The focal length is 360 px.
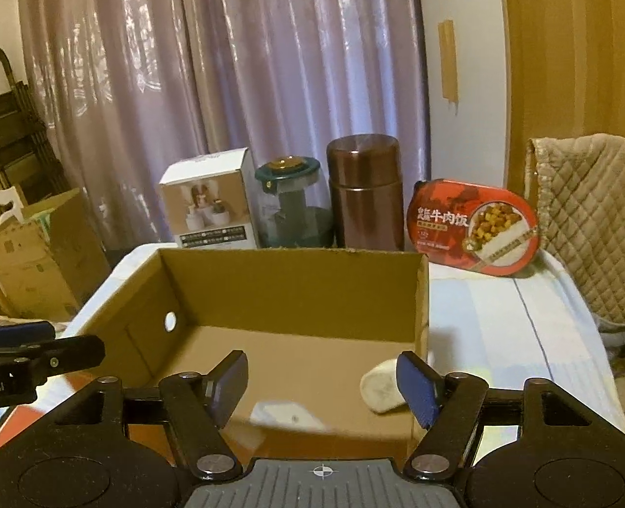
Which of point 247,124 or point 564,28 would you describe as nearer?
point 564,28

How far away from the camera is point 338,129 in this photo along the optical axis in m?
1.355

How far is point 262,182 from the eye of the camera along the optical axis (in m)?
0.533

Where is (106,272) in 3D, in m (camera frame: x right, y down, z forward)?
(-0.794, 0.064, 1.251)

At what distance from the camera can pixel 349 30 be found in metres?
1.132

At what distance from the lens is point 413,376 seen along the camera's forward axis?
10.8 cm

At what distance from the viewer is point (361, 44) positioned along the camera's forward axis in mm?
1156

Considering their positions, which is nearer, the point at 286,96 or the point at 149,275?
the point at 149,275

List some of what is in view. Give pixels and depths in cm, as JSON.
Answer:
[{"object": "flask", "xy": [365, 194], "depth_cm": 51.8}, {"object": "box", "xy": [294, 275], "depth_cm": 41.0}]

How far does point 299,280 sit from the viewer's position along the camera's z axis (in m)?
0.412

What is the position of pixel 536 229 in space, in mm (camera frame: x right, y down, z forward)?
(313, -38, 447)

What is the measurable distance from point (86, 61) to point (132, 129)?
0.428m

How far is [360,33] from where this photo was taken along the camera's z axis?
3.720ft

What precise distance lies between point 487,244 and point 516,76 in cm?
28.5

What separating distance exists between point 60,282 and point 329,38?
126.0 centimetres

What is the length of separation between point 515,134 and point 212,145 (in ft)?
3.785

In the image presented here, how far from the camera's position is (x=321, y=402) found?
14.44 inches

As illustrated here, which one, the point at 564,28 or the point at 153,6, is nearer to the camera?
the point at 564,28
